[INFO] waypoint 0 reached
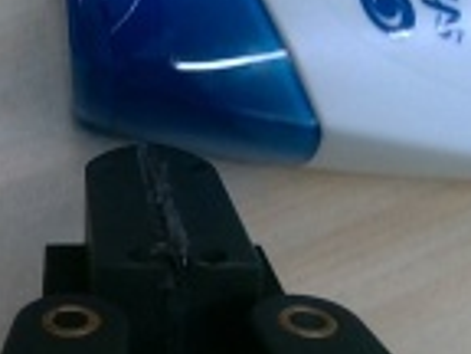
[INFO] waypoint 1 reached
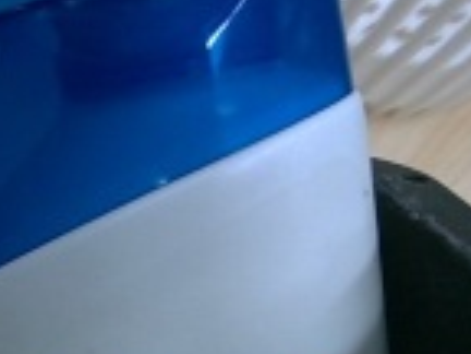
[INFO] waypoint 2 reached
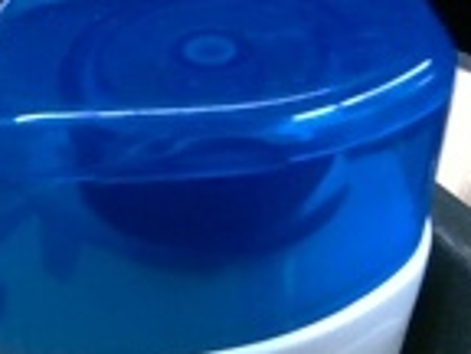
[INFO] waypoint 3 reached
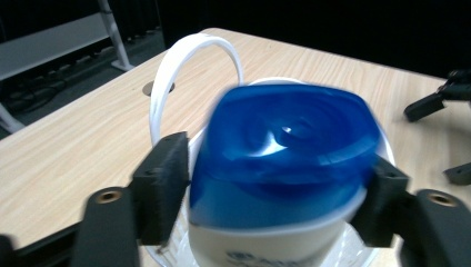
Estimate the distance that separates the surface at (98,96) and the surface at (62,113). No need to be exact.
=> About 5 cm apart.
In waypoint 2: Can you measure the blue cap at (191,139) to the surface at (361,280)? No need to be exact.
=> Roughly 2 cm.
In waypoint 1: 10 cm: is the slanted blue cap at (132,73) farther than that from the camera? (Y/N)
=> N
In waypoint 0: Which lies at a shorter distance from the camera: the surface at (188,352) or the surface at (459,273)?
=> Pretty sure it's the surface at (188,352).
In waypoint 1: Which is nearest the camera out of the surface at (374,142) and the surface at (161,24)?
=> The nearer one is the surface at (161,24).
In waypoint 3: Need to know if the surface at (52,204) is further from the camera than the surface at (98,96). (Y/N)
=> N
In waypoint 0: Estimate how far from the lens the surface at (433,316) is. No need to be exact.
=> Its depth is about 14 cm.
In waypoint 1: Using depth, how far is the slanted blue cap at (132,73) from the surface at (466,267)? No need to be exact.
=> Around 4 cm, point to point.
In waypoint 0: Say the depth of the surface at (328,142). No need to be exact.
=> Its depth is about 12 cm.
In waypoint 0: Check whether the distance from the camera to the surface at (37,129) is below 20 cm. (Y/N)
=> Y
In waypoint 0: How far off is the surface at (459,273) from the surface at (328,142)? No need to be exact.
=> My estimate is 4 cm.
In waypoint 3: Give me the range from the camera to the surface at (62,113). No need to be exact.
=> I'd estimate 33 cm.
